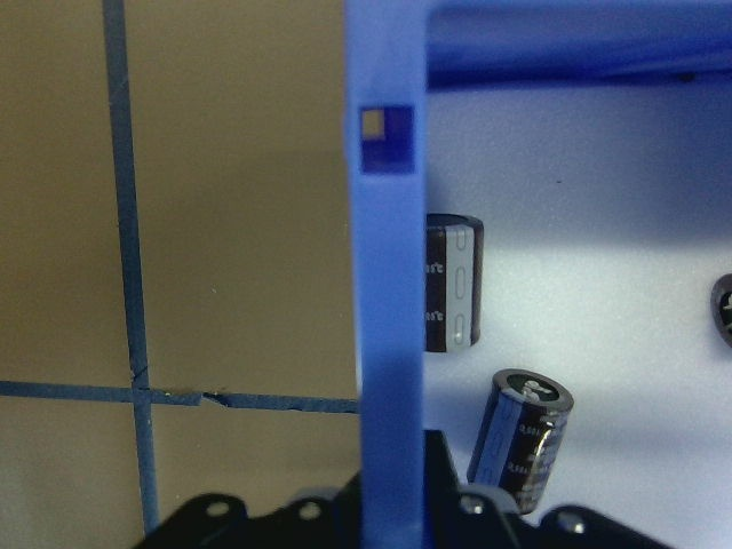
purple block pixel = Purple block not visible
wall pixel = (390,299)
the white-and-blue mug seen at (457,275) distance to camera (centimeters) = White-and-blue mug not found
